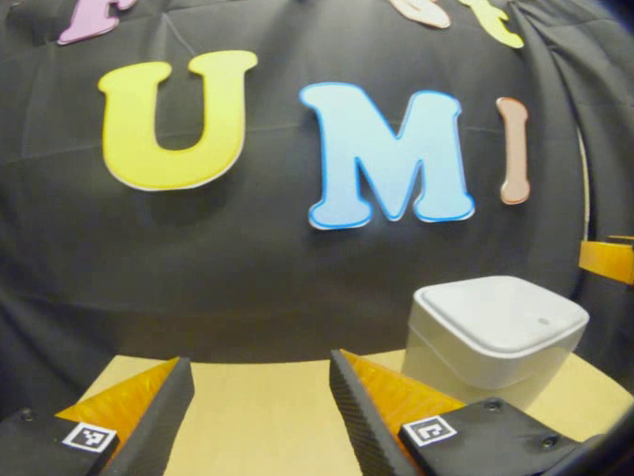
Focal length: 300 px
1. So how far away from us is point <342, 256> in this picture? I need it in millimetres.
617
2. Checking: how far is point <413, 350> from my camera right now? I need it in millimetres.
402
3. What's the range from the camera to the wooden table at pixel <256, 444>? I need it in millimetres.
391
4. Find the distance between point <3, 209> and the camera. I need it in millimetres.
423
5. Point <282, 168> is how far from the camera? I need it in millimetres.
583
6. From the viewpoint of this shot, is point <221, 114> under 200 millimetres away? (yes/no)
No.
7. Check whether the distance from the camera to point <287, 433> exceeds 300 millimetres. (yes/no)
Yes.
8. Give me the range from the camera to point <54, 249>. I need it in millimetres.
487
